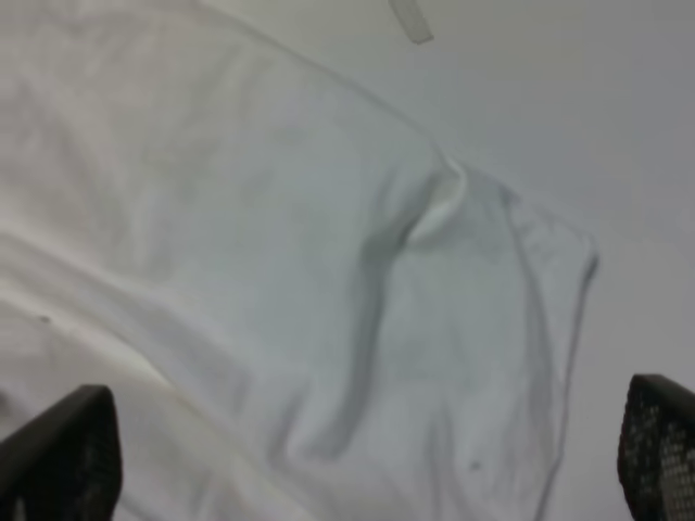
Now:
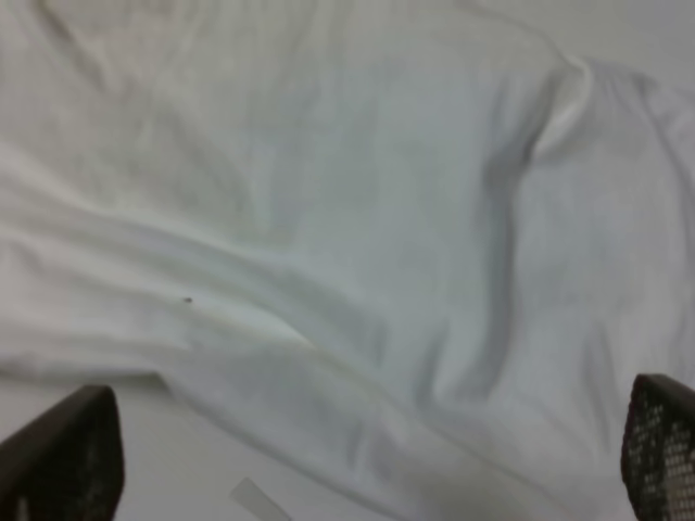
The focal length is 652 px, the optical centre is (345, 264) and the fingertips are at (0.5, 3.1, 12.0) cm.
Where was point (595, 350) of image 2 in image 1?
[439, 427]
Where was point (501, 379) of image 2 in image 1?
[351, 443]
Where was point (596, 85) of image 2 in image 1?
[469, 189]
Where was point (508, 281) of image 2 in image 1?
[370, 352]
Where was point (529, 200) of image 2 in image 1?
[399, 281]
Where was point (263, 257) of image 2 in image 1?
[133, 289]
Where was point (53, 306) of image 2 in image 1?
out of view
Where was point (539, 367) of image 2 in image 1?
[386, 436]
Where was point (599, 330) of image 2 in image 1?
[445, 409]
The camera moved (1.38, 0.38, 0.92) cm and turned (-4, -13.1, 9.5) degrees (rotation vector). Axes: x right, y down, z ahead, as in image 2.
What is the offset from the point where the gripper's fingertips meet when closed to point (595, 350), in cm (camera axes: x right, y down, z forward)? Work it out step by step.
In image 1: (439, 427)
Lens distortion: small, but there's too little parallax to triangulate reliably
Estimated depth ~ 28.2 cm
Right of the camera = (x - centre x) * depth / focal length = (595 - 345) * 28.2 / 652 = 10.8 cm
Down from the camera = (y - centre y) * depth / focal length = (350 - 264) * 28.2 / 652 = 3.7 cm
From the fingertips = (right, down, depth) - fingertips = (10.8, 3.7, 28.2) - (0.5, 3.1, 12.0) = (10.3, 0.6, 16.2) cm
Is that point where the fingertips would close? no
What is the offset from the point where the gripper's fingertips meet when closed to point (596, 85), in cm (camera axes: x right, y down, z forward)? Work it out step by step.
In image 1: (469, 189)
Lens distortion: small, but there's too little parallax to triangulate reliably
Estimated depth ~ 28.0 cm
Right of the camera = (x - centre x) * depth / focal length = (596 - 345) * 28.0 / 652 = 10.8 cm
Down from the camera = (y - centre y) * depth / focal length = (85 - 264) * 28.0 / 652 = -7.7 cm
From the fingertips = (right, down, depth) - fingertips = (10.8, -7.7, 28.0) - (0.5, 3.1, 12.0) = (10.3, -10.8, 16.0) cm
Is that point where the fingertips would close? no
